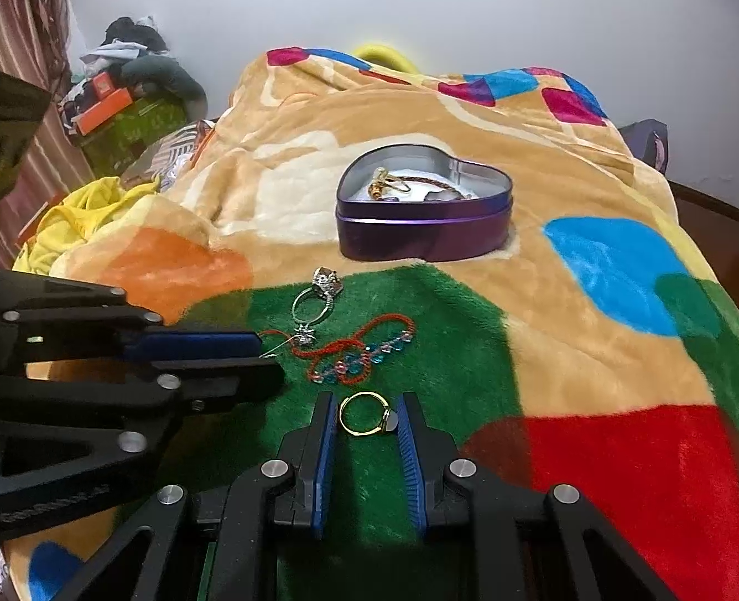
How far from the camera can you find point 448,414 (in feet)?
0.379

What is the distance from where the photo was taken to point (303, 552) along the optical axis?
0.282 feet

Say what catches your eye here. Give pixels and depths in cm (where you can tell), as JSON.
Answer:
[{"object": "silver ring", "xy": [312, 300]}, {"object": "purple heart-shaped tin", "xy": [423, 231], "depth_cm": 16.4}, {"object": "colourful plush blanket", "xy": [622, 341], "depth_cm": 12.1}, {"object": "gold ring", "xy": [368, 413]}]

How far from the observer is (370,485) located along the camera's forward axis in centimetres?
10.2

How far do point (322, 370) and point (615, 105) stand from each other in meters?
1.596

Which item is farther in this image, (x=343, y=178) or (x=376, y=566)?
(x=343, y=178)

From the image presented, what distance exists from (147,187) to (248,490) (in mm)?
712

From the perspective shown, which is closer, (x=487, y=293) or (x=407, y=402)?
(x=407, y=402)

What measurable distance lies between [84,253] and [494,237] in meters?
0.253

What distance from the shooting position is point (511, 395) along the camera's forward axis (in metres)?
0.115

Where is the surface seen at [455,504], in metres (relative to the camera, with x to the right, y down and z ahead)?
(0.020, 0.047, 0.068)

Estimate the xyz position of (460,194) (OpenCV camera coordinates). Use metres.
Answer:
(0.054, -0.064, 0.194)

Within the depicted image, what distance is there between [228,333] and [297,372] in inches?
1.28

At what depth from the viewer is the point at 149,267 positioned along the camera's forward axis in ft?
0.560

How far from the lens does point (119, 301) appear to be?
119 millimetres

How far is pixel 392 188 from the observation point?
203 mm

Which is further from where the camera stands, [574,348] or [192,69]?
[192,69]

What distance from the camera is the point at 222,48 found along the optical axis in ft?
3.906
